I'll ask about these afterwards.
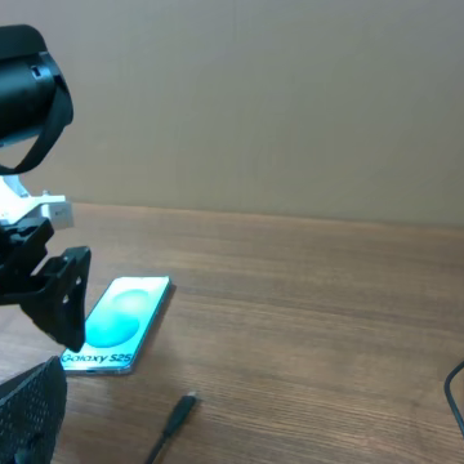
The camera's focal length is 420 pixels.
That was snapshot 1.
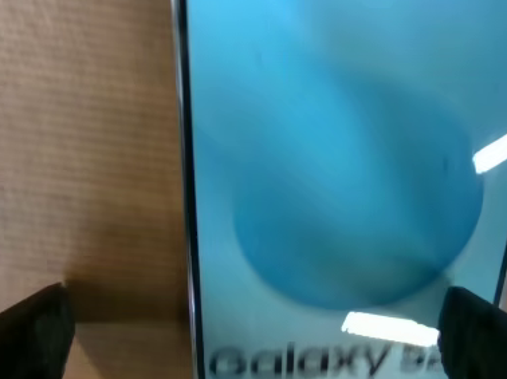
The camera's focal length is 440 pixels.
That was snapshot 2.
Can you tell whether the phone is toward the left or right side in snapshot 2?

right

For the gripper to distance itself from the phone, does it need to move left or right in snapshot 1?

right

